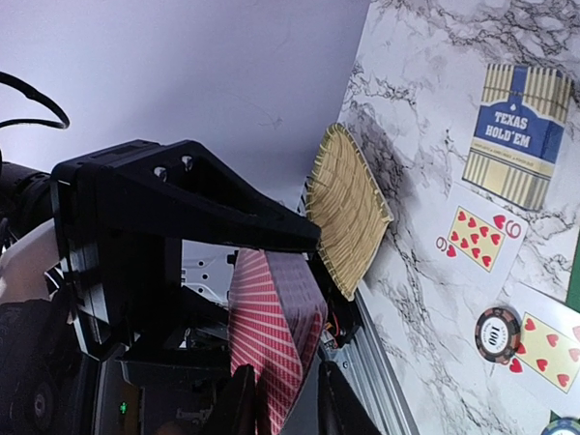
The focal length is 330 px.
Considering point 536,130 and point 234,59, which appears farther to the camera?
point 234,59

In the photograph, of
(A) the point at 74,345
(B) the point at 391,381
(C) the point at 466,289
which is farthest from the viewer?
(B) the point at 391,381

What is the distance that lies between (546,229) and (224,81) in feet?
1.540

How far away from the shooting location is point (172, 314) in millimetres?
165

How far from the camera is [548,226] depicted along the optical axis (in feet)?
0.550

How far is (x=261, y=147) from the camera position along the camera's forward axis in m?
0.573

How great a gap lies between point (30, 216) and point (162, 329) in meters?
0.087

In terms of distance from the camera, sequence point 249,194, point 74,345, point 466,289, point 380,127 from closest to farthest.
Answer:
point 74,345 → point 249,194 → point 466,289 → point 380,127

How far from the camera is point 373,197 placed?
13.30 inches

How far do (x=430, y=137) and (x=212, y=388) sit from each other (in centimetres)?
329.4

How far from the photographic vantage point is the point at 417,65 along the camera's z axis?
30.9cm

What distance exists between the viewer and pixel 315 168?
495mm

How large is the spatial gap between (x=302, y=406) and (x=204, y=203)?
57.2 centimetres

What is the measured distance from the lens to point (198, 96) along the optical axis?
49.3cm

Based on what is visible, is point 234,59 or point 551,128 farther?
point 234,59

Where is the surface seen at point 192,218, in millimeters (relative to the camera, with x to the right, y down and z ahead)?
(-32, 1, 107)

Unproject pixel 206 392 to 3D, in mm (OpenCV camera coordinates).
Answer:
(-823, 1749, 2937)

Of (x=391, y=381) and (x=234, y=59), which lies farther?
(x=234, y=59)

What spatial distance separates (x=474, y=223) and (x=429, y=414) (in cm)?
17.5

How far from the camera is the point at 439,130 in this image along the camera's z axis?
0.279 m

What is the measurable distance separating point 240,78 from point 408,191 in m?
0.321

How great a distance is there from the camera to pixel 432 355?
263 mm

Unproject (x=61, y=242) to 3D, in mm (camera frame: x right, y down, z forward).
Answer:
(-92, 10, 112)
